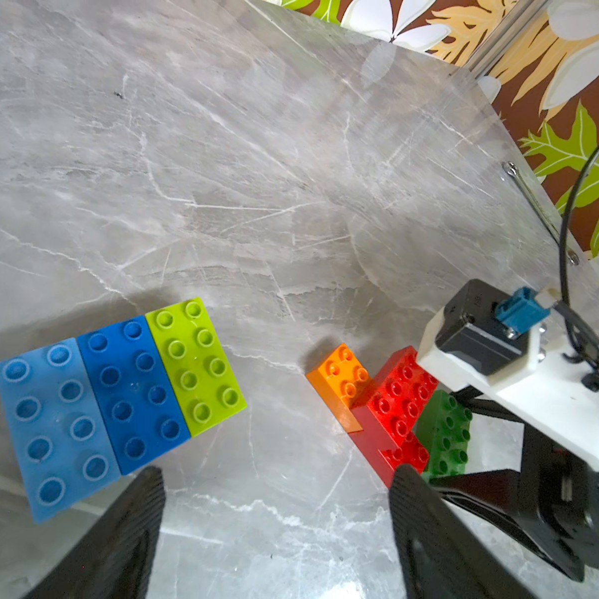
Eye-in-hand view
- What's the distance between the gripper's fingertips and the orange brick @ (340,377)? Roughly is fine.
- Roughly 6 in.
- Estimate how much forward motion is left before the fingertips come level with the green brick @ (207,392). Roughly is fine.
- Roughly 3 in.
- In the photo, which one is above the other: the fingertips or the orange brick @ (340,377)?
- The orange brick @ (340,377).
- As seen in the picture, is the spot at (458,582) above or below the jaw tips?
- Below.
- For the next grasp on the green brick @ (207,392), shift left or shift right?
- Left.
